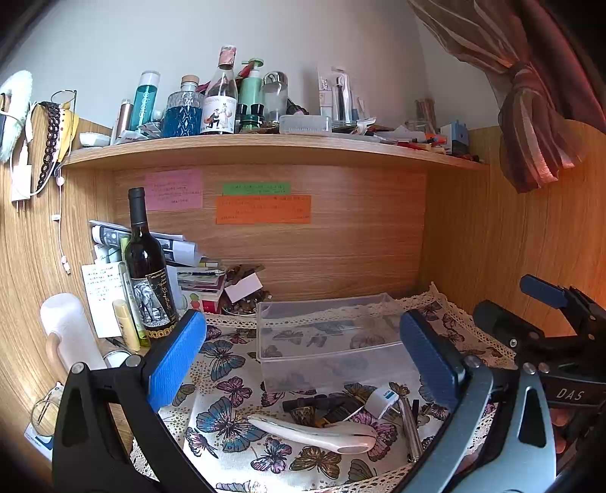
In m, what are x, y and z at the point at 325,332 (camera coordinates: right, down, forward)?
(0.043, 0.173, 0.438)

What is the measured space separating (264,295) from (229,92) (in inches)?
15.37

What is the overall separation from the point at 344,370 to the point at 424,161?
33.6 centimetres

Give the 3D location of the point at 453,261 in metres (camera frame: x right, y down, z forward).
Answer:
(0.347, 0.038, 0.457)

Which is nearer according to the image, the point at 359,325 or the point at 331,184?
the point at 359,325

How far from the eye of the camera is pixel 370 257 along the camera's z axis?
1.846 ft

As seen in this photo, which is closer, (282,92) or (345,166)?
(282,92)

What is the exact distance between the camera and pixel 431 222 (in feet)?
1.766

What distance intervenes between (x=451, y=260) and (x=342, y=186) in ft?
1.023

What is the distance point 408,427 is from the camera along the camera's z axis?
8.06 inches

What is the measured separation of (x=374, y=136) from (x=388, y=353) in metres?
0.306

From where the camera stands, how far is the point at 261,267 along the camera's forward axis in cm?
51.5

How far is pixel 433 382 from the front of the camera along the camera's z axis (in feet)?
0.214

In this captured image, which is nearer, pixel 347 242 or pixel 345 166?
pixel 345 166

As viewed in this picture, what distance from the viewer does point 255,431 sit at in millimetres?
211

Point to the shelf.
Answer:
(265, 150)

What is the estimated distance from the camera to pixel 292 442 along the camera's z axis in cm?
19.9

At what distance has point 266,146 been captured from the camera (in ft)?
0.890
